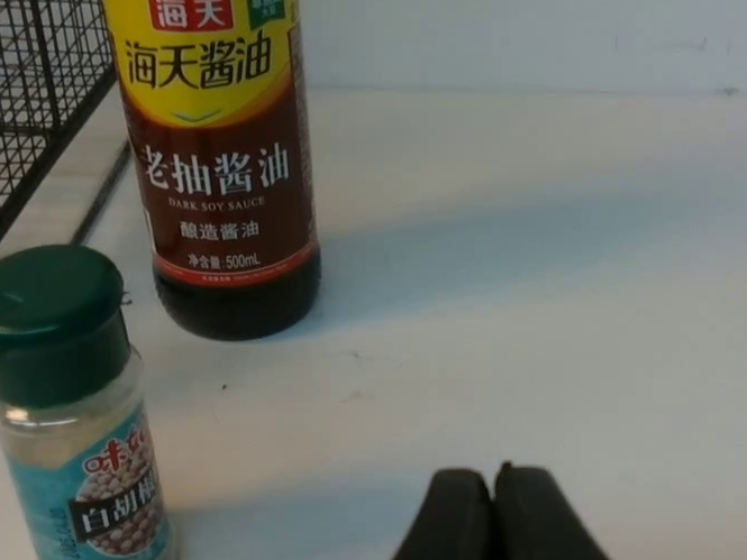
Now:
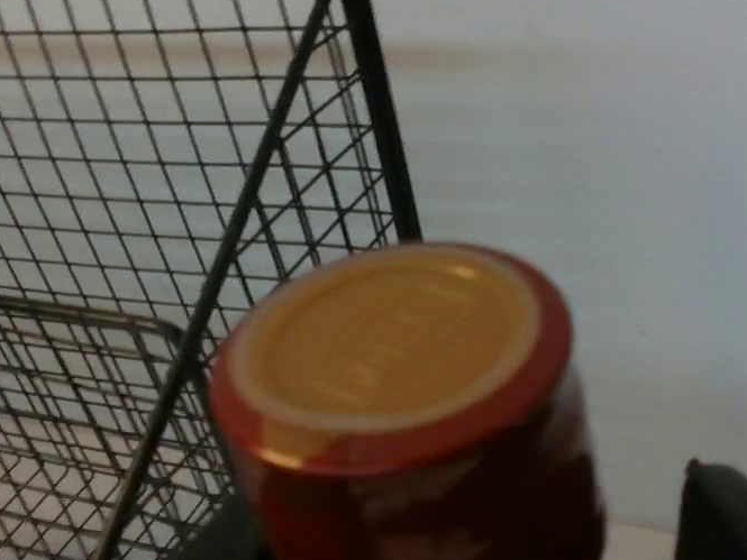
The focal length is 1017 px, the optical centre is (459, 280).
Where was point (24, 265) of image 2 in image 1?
out of view
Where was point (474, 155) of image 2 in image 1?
out of view
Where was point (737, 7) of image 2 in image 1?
out of view
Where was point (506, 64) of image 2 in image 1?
out of view
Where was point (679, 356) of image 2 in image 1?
out of view
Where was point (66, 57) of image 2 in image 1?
out of view
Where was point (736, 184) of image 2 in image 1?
out of view
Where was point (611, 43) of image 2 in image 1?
out of view
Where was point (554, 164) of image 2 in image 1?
out of view
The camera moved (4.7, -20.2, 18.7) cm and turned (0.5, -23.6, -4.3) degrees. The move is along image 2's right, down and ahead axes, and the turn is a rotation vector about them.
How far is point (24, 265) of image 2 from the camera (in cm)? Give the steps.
In image 1: out of view, so can't triangulate
Depth by eye ≈ 43.6 cm
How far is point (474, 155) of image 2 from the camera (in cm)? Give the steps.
In image 1: out of view, so can't triangulate
Depth by eye ≈ 32.6 cm
